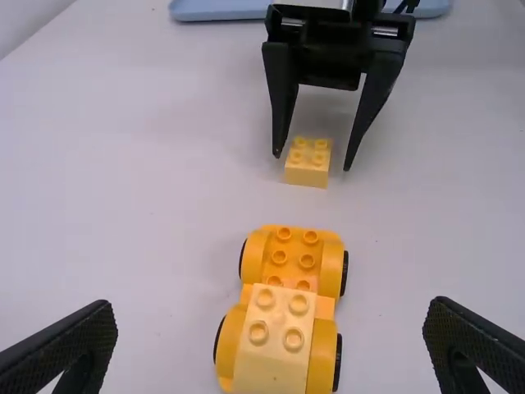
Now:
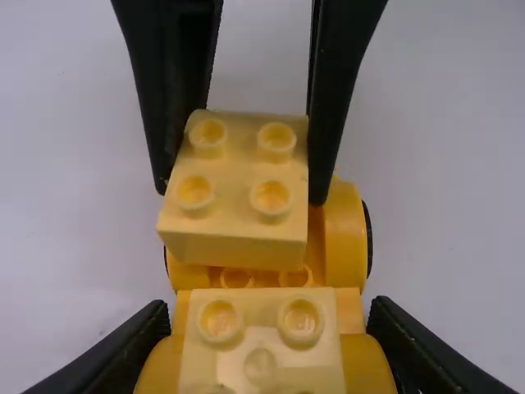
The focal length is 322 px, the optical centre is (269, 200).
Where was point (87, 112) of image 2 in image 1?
[213, 164]
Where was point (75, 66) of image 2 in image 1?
[204, 130]
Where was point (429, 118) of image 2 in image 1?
[434, 196]
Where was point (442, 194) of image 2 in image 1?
[432, 247]
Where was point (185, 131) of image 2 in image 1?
moved
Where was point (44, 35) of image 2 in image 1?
[183, 104]
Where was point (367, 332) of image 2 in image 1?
on the gripper
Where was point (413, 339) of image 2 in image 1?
on the gripper
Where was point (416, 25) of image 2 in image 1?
[440, 122]
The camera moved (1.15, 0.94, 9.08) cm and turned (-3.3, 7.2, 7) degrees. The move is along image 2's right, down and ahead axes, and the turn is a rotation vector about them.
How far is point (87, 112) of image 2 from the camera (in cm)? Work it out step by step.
Match in image 1: (213, 164)
Lens distortion: small
Corrected for the turn = (213, 164) rotated by (3.3, -7.2, -7) degrees = (164, 154)
Shift in x = 164 - 87 = 77 px
Pixels from centre = 164 - 269 = -105 px
Depth = (focal length * move right - pixels from centre * move ahead) / shift = (322 * 1.15 - (-105) * 9.08) / 77 = (370.3 - (-953.4)) / 77 = 1323.7 / 77 = 17.2 cm
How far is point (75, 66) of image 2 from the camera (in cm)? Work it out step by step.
Match in image 1: (204, 130)
Lens distortion: small
Corrected for the turn = (204, 130) rotated by (3.3, -7.2, -7) degrees = (150, 119)
Shift in x = 150 - 75 = 75 px
Pixels from centre = 150 - 269 = -119 px
Depth = (focal length * move right - pixels from centre * move ahead) / shift = (322 * 1.15 - (-119) * 9.08) / 75 = (370.3 - (-1080.52)) / 75 = 1450.82 / 75 = 19.3 cm
